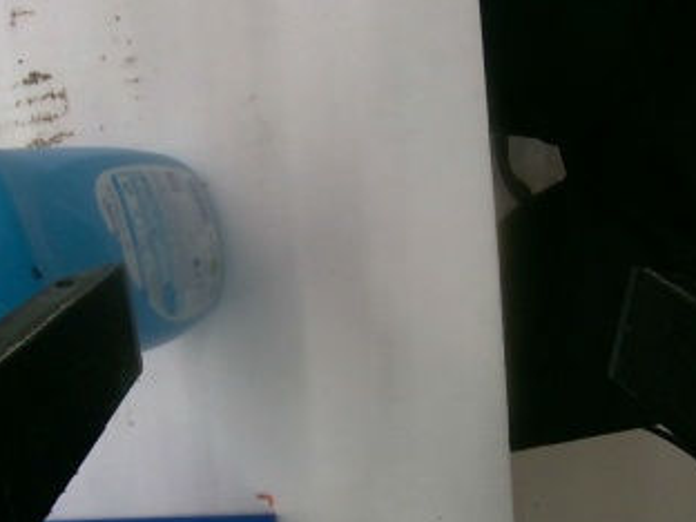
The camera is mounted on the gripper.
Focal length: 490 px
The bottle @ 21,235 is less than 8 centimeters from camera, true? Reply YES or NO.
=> NO.
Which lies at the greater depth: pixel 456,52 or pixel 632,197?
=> Pixel 632,197.
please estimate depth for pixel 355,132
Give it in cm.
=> 25.6 centimeters.
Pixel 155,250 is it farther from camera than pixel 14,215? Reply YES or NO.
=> YES.
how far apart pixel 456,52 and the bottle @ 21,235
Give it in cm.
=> 21.6 centimeters.
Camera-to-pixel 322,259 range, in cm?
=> 26.6 centimeters.
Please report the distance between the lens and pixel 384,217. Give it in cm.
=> 26.2 centimeters.
